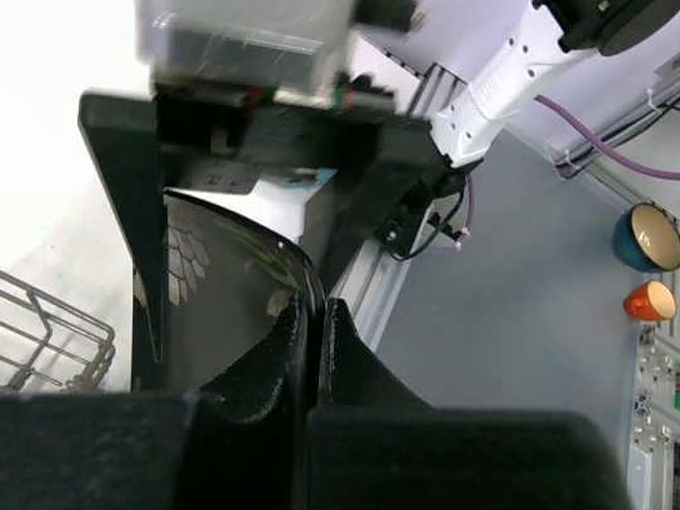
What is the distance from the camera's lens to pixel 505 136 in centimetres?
85.2

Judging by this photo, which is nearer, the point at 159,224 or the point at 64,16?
the point at 159,224

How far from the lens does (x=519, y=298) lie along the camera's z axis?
2.371 ft

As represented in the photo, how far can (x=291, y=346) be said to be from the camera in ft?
0.33

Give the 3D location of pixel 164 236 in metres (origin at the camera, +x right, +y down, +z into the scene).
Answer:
(-0.065, -0.007, 0.181)

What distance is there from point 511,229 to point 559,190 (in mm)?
158

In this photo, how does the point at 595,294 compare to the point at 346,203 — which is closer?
the point at 346,203

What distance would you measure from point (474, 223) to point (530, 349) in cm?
20.1

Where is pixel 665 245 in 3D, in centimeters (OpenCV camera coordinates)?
(54.1, -1.6, 80.4)

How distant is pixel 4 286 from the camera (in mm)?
472

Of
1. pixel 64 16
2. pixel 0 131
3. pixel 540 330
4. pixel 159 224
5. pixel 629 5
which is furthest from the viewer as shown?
pixel 540 330

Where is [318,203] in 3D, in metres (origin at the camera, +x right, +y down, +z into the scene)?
(-0.009, -0.021, 0.201)

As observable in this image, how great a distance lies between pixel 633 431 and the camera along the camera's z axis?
0.71 metres

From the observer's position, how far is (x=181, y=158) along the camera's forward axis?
7.34 inches

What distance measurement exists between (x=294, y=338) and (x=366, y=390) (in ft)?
0.10

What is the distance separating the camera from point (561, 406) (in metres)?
0.68

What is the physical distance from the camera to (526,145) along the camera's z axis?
0.86 meters

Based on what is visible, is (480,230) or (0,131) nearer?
(0,131)

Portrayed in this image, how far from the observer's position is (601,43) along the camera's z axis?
14.49 inches

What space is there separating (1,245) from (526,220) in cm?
71.3

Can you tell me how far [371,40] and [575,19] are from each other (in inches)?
20.25

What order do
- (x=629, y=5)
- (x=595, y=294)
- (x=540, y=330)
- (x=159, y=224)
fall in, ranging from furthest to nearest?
1. (x=595, y=294)
2. (x=540, y=330)
3. (x=629, y=5)
4. (x=159, y=224)

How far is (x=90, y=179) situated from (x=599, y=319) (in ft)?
2.47
